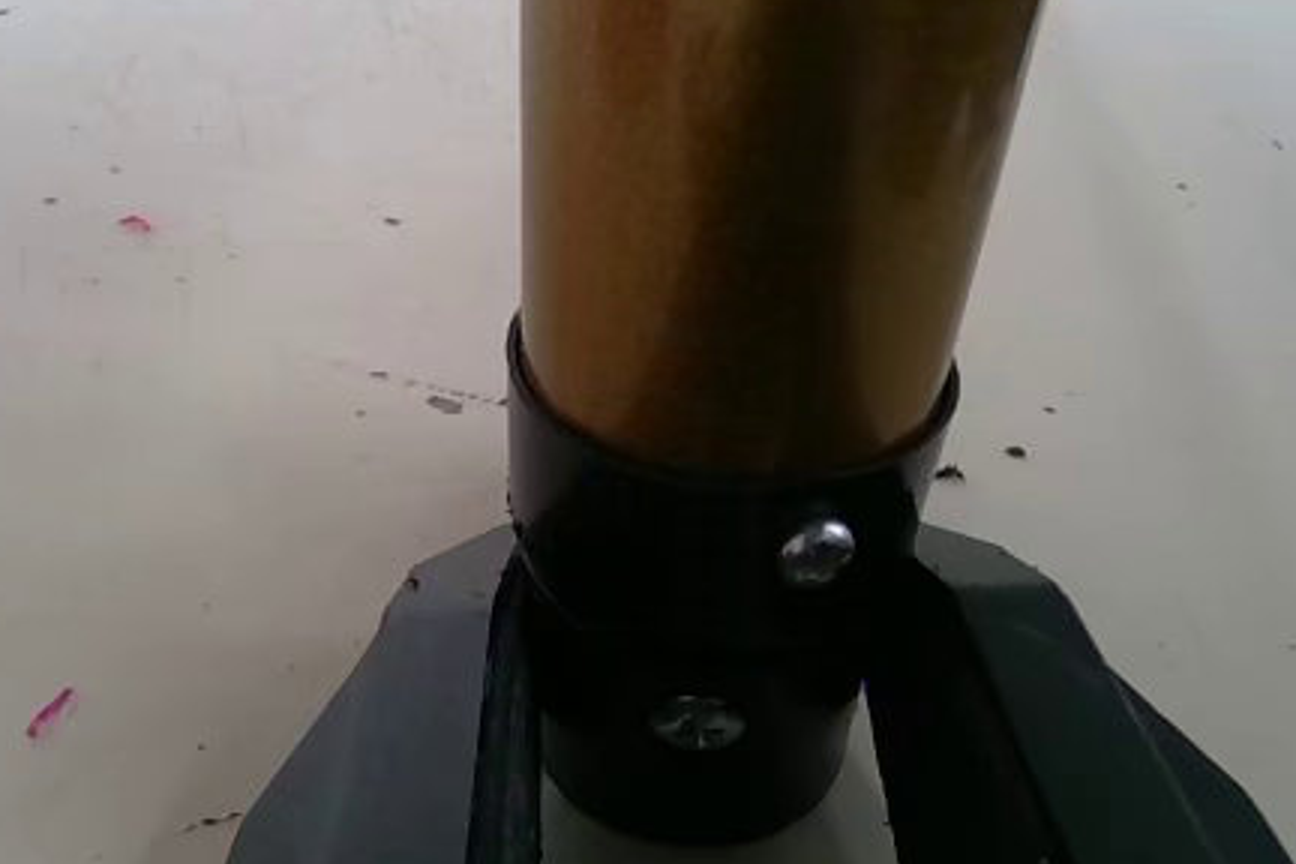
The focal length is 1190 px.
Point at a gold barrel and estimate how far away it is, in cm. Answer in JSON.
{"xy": [784, 64], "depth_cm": 5.7}
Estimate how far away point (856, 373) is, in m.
0.07
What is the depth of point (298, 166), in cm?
17.4
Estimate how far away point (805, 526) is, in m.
0.07
